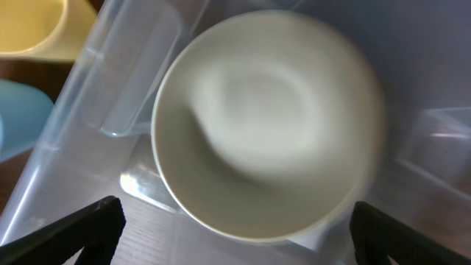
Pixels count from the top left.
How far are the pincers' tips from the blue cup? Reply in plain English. Around 194 millimeters, I'd say.
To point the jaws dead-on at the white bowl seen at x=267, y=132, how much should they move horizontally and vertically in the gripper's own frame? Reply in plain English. The sideways and vertical offset from the gripper's axis to the white bowl seen at x=267, y=132 is 32 millimeters to the right and 26 millimeters down.
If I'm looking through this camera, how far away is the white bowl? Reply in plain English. Approximately 232 millimeters.
